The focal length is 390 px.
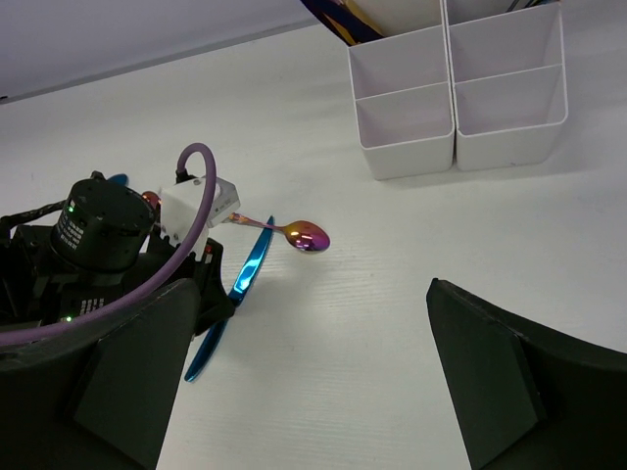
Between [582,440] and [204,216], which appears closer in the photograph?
[582,440]

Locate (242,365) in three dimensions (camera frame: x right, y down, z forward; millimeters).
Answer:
(-75, 147, 427)

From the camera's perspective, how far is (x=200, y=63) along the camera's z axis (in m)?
0.63

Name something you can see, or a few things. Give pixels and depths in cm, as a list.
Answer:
- spoon (306, 235): 44.6 cm

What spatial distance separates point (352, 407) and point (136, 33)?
0.67m

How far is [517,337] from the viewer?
0.09 metres

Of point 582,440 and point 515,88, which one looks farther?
point 515,88

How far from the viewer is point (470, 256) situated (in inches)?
15.44

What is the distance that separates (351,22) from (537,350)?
0.38 m

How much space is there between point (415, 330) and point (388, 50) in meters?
0.29

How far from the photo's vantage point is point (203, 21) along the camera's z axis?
62.4cm

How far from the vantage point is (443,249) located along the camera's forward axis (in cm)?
40.3

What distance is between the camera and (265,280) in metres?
0.45

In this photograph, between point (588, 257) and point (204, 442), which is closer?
point (588, 257)

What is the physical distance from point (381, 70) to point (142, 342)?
15.58 inches

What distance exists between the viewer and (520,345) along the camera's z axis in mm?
82

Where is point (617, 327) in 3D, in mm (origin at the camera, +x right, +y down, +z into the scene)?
(268, 82, 332)

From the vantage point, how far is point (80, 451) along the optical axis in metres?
0.08
